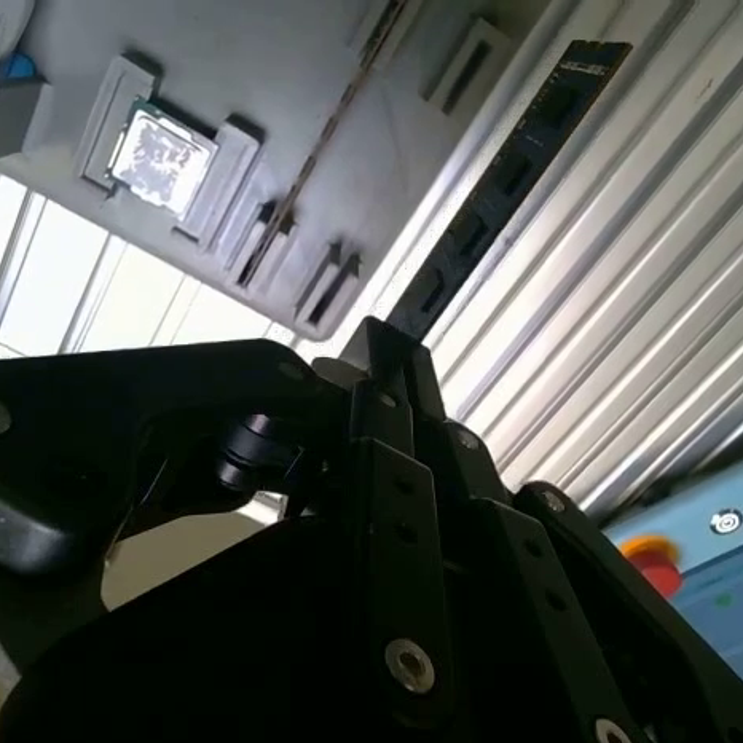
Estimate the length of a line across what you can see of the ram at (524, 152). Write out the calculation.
Real size ≈ 7.6 cm
Edges: (400, 327), (603, 43)
Size in pixels = √((603 - 400)² + (327 - 43)²) = 349 px
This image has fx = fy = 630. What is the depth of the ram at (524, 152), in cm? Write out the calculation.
Depth = focal length · real size / size in pixels = 630 · 7.6 / 349 = 13.7 cm
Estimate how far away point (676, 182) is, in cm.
28.8
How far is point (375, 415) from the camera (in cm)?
10.8
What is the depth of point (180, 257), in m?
0.293
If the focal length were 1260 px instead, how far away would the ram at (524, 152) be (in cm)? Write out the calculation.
Depth = focal length · real size / size in pixels = 1260 · 7.6 / 349 = 27.4 cm
